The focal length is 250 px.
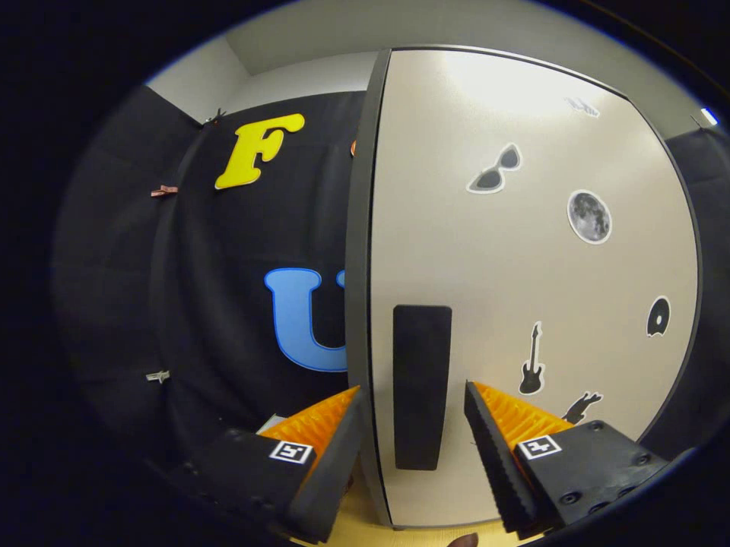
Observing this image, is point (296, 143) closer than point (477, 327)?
No

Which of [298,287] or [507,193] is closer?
[507,193]

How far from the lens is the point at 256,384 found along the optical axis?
60.6 centimetres

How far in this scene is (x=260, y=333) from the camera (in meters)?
0.617

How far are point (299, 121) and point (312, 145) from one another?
130 millimetres

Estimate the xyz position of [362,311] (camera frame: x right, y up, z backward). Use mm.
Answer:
(-2, -28, -159)

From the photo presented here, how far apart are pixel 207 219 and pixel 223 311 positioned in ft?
1.045

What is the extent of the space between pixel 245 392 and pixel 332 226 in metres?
0.596

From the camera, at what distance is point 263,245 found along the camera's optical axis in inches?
24.17

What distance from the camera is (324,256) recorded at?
1.886ft

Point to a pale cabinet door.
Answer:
[531, 266]

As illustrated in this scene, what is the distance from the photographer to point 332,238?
56.9cm

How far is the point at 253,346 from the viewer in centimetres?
61.9

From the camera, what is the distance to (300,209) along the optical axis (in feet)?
1.938

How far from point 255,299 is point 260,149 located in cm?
49.0

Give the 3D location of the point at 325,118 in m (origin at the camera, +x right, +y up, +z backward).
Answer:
(-0.142, 0.503, -0.580)

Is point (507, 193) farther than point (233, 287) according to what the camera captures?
No

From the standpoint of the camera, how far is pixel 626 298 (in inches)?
4.58
